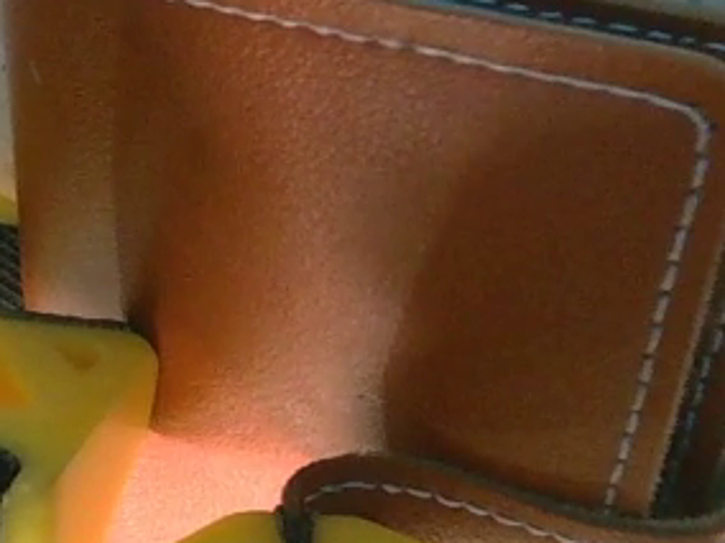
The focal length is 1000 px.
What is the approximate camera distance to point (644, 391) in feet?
0.27

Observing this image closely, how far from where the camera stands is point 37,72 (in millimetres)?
97

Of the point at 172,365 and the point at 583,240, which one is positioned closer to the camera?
the point at 583,240

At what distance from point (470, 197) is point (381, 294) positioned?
1.4cm

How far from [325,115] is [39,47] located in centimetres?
3.2

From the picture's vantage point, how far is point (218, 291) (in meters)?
0.10

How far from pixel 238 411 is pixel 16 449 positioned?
0.03 meters

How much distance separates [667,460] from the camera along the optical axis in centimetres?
9.4

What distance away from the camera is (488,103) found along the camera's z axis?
3.06 inches

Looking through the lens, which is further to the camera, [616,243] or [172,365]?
[172,365]

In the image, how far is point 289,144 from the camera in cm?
8.7

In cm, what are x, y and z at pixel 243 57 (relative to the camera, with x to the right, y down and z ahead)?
(-1.0, -1.8, 8.5)

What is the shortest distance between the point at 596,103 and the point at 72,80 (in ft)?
0.16

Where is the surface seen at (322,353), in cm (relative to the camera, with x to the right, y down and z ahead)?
(-0.4, 0.8, 9.6)

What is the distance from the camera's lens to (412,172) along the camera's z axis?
83 millimetres

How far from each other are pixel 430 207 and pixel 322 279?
0.045 ft

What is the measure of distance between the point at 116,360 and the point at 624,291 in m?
0.05

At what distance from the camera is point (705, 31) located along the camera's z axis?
3.16 inches

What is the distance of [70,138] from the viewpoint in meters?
0.10

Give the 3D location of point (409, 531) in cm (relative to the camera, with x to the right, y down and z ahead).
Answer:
(0.4, 2.4, 9.5)

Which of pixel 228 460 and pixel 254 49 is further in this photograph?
pixel 228 460
